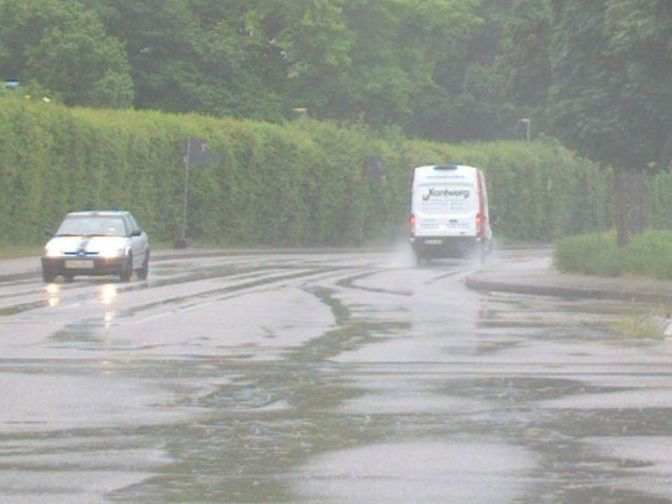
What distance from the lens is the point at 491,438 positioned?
20.0m

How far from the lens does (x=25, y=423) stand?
22424mm

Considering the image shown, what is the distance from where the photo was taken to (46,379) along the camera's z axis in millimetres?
27078

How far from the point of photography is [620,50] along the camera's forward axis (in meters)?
64.3

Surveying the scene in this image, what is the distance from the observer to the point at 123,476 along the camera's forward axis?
1815cm

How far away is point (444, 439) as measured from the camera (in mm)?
20409

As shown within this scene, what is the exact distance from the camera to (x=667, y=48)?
5475 centimetres

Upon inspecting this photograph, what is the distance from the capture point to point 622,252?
64.1m

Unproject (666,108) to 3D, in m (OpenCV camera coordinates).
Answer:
(5.93, -2.57, 64.00)

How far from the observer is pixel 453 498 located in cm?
1688
